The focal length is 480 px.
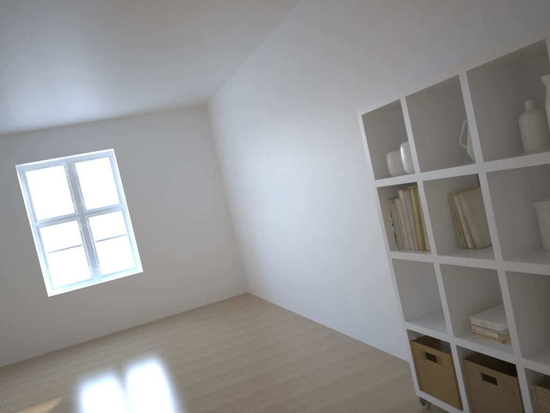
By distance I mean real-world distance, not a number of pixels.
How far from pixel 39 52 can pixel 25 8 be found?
780 mm

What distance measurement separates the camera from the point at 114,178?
6.61 meters

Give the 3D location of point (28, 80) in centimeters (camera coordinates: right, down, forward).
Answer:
(-213, -115, 411)

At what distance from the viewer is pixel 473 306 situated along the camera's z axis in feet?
7.80

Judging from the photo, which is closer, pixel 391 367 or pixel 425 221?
pixel 425 221

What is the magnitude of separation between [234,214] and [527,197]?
4990 mm

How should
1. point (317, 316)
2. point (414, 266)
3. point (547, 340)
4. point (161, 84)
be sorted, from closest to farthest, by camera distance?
point (547, 340) < point (414, 266) < point (317, 316) < point (161, 84)

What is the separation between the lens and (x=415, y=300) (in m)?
2.73

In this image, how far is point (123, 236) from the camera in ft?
21.9

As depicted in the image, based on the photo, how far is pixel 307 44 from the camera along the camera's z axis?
12.2 feet

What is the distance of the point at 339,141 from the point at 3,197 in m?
4.53

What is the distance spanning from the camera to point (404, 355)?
3447mm

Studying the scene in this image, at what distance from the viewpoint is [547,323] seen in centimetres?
201

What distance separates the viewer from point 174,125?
264 inches

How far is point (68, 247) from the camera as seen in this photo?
6398mm

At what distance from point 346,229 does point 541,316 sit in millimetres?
1929

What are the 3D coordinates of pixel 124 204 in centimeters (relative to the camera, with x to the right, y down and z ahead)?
(-210, -14, 663)

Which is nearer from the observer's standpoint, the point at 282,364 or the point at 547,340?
the point at 547,340

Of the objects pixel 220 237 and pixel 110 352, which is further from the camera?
pixel 220 237

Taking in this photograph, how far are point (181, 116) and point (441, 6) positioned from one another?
4.86 metres

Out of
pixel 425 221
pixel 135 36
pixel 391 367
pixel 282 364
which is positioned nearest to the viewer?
pixel 425 221

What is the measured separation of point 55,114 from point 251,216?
102 inches

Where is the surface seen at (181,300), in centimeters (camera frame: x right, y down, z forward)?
(-131, 122, 668)
